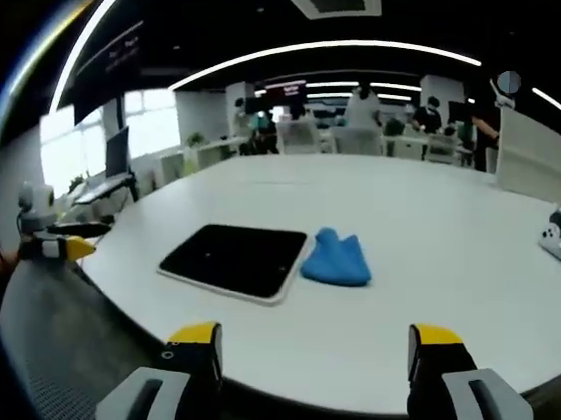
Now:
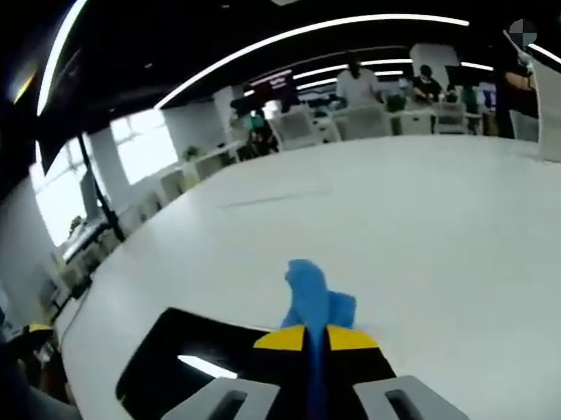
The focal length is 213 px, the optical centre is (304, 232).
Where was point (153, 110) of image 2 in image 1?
[167, 90]
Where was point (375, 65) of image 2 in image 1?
[385, 88]
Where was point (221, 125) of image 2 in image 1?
[228, 118]
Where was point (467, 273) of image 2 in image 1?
[385, 224]
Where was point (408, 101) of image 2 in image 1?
[406, 127]
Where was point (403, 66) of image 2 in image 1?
[411, 93]
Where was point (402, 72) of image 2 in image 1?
[410, 98]
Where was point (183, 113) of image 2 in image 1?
[195, 99]
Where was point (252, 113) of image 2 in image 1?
[261, 113]
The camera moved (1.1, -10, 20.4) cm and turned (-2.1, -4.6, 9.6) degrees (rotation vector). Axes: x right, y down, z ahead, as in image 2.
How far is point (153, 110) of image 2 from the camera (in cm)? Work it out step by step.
Same point in image 1: (167, 90)
Lens distortion: too large to triangulate
Depth by eye ≈ 371.4 cm
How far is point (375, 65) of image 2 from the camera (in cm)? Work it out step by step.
Same point in image 1: (385, 88)
Lens distortion: too large to triangulate
Depth by eye ≈ 402.7 cm
